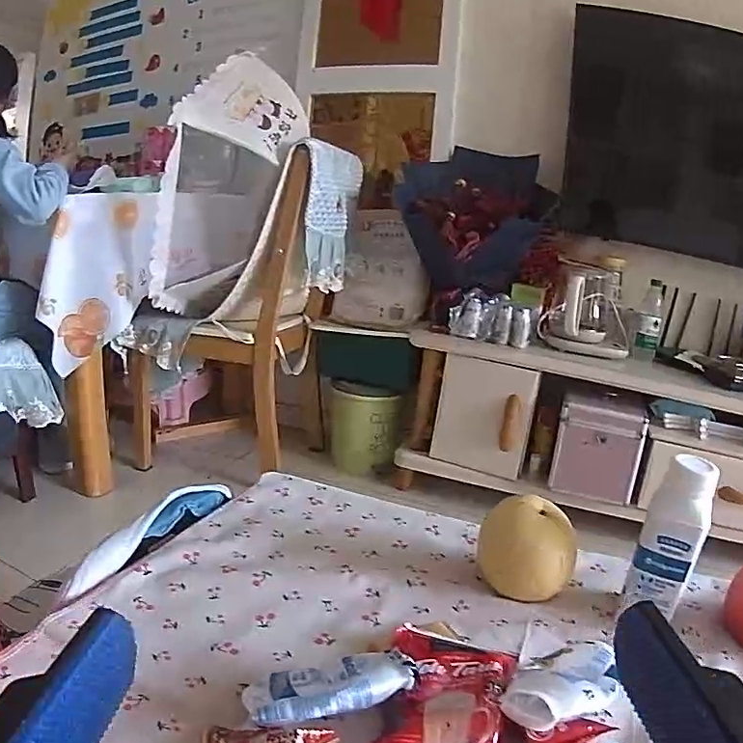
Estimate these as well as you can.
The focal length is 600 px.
Printing this photo line by line beginning at the top, would the larger red packet @ <454, 701> start printing earlier than the pear?
Answer:
no
Treated as a south-up map, would the larger red packet @ <454, 701> lie to the north of the white bottle @ <671, 541>?
Answer:
yes
To bring the larger red packet @ <454, 701> toward the crumpled pale-blue wrapper, should the gripper drag it rightward in the image?
Answer:
no
I want a half-size crop that includes the white bottle @ <671, 541>. Which half do I discard, left or right?
Answer:
left
Shifting the crumpled pale-blue wrapper which way, right or left in the camera view, would widen the horizontal gap between it and the white bottle @ <671, 541>?
Answer:
left
Ranked by vertical place in the image, with rank 1 nearest the top edge, which of the pear or the crumpled pale-blue wrapper has the higher-numbered rank?
Answer:
the crumpled pale-blue wrapper
